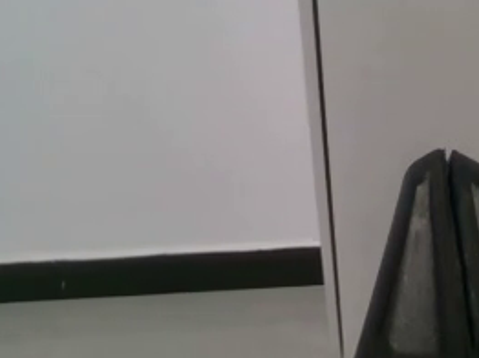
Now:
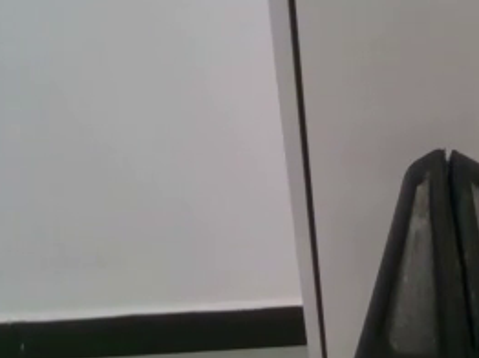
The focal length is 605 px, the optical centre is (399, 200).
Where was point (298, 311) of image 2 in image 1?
[316, 252]
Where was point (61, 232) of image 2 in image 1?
[101, 177]
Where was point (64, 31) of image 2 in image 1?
out of view
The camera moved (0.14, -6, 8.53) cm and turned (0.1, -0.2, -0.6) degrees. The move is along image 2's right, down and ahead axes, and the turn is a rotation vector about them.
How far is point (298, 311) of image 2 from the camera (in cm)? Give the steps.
Same point in image 1: (316, 252)
Lens distortion: small
With the camera's turn undone = (316, 252) rotated by (-0.1, 0.2, 0.6) degrees = (318, 252)
Parallax in y = 252 - 311 = -59 px
Pixels from centre = 252 - 200 = 52 px
Depth = (focal length * move down - pixels from centre * move ahead) / parallax = (605 * (-6) - 52 * 8.53) / (-59) = (-3630 - 443.56) / (-59) = -4073.56 / (-59) = 69.0 cm
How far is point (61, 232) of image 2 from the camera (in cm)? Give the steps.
Same point in image 1: (101, 177)
Lens distortion: small
With the camera's turn undone = (101, 177) rotated by (-0.1, 0.2, 0.6) degrees = (104, 175)
Parallax in y = 175 - 232 = -57 px
Pixels from centre = 175 - 200 = -25 px
Depth = (focal length * move down - pixels from centre * move ahead) / parallax = (605 * (-6) - (-25) * 8.53) / (-57) = (-3630 - (-213.25)) / (-57) = -3416.75 / (-57) = 59.9 cm
